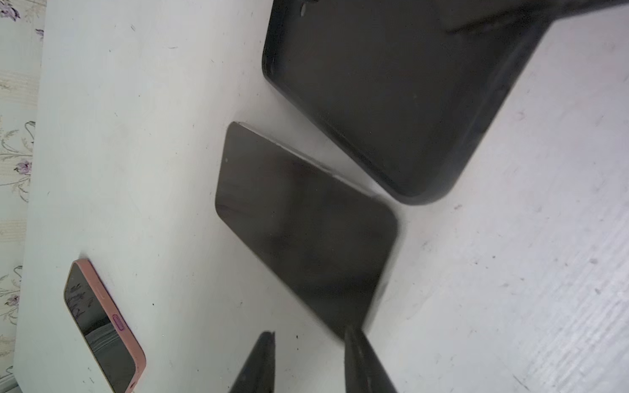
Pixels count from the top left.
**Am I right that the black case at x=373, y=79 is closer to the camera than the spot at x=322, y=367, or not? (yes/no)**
yes

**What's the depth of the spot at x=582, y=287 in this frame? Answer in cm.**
approximately 12.9 cm

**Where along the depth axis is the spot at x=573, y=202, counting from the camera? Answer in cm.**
approximately 12.7 cm

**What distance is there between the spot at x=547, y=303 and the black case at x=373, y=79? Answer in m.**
approximately 0.127 m

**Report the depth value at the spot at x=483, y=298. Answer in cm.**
approximately 14.8 cm

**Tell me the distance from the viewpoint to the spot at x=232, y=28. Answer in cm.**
approximately 20.5 cm

